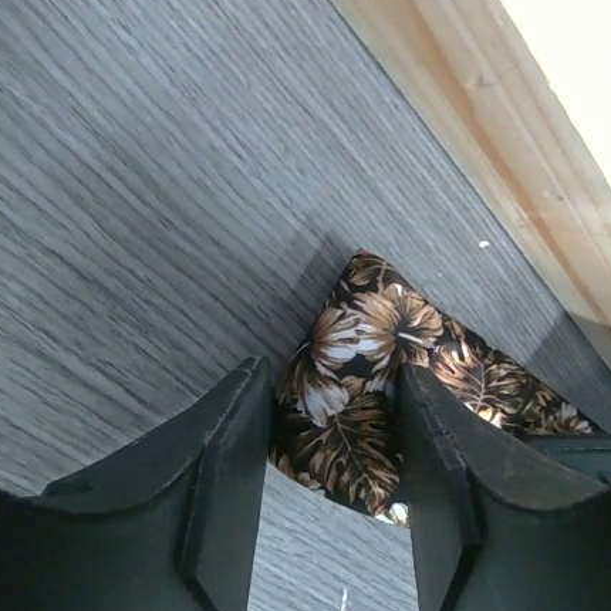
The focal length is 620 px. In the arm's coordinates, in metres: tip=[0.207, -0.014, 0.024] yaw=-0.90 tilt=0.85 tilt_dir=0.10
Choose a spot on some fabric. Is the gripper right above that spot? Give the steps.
Fabric: at (378, 331)
Going straight down, the gripper lands at: (332, 377)
Gap right in the image ≈ 0.007 m
Gap up in the image ≈ 0.012 m
Image right, in the arm's axes = (cos(yaw), sin(yaw)) = (cos(-0.90), sin(-0.90)) = (0.622, -0.783)
Image up, in the arm's axes = (-sin(yaw), cos(yaw)) = (0.783, 0.622)
Move = gap right · image right + gap up · image up = 0.007 · (0.622, -0.783) + 0.012 · (0.783, 0.622) = (0.014, 0.002) m
Goal = tip + move = (0.207, -0.014) + (0.014, 0.002) = (0.221, -0.012) m
Length of the move = √(0.014² + 0.002²) = 0.014 m
Lined up (within 0.02 m)? 0.014 < 0.02, so yes
